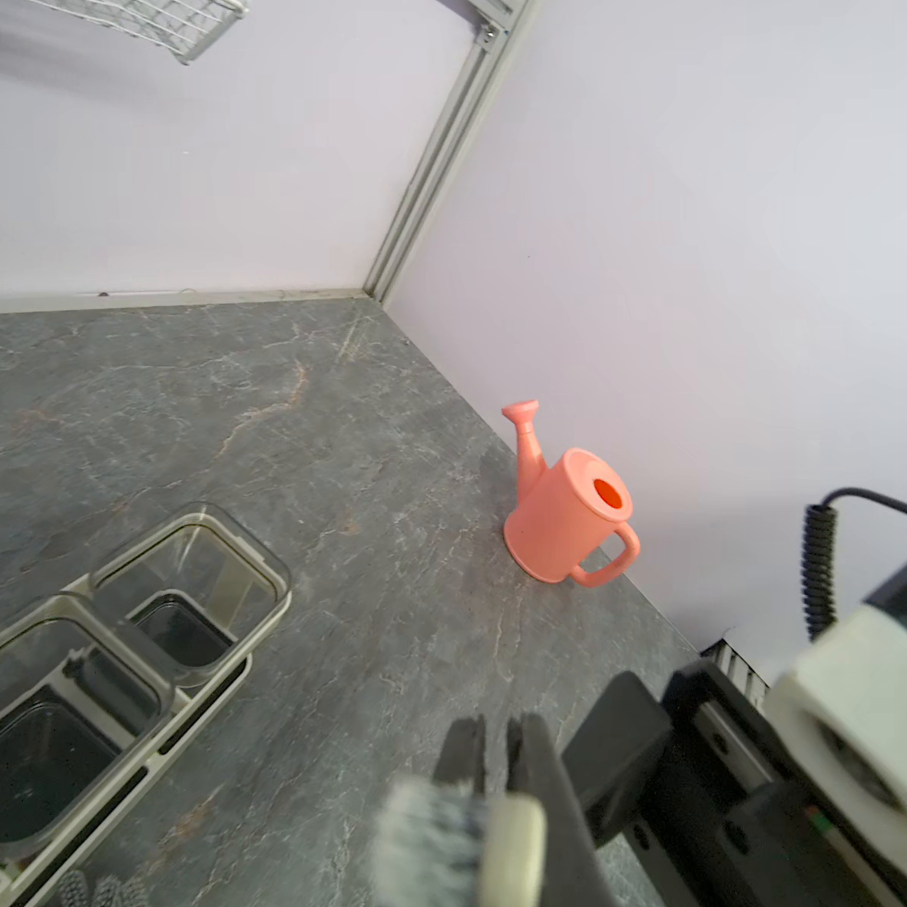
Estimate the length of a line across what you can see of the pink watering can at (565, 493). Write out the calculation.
Physical span: about 12.0 cm
Edges: (518, 494), (628, 492)
Span in the image = sqrt((628 - 518)^2 + (494 - 492)^2) = 110 px
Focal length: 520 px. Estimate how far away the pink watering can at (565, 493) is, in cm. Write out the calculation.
Distance = focal length * physical span / span in the image = 520 * 12.0 / 110 = 56.7 cm
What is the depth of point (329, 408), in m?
0.579
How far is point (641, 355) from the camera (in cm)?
67.9
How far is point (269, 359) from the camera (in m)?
0.577
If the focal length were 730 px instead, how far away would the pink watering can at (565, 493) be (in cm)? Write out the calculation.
Distance = focal length * physical span / span in the image = 730 * 12.0 / 110 = 79.6 cm
